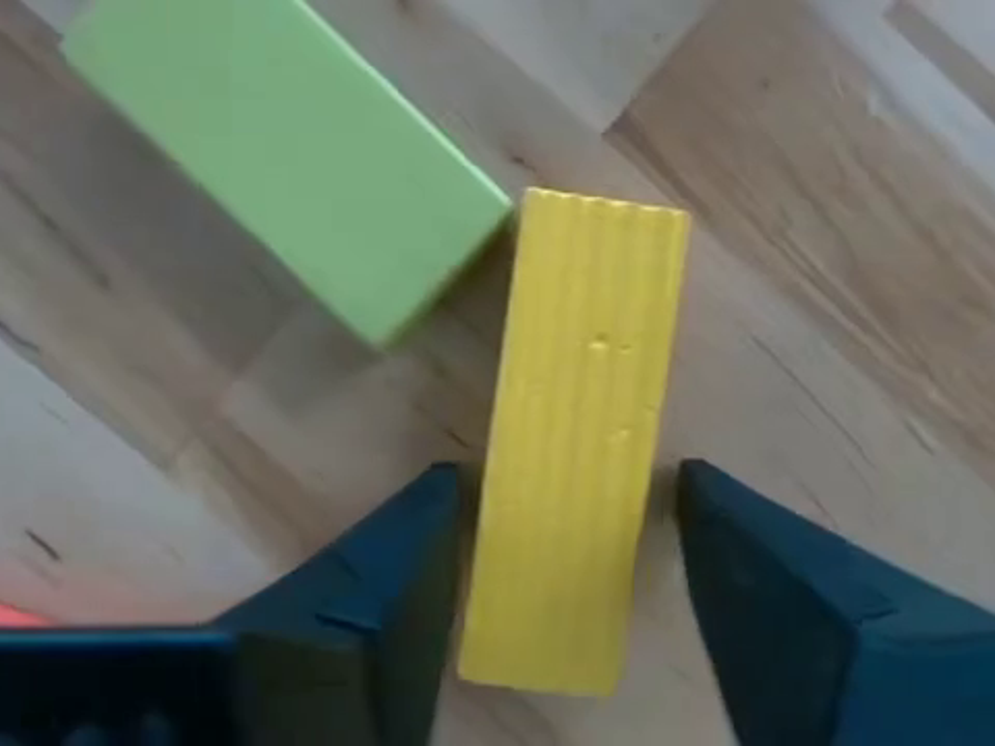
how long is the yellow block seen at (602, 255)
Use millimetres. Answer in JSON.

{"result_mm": 72}

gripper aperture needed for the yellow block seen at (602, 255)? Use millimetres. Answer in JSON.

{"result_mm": 24}

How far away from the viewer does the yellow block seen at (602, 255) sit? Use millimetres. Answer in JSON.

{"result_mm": 96}

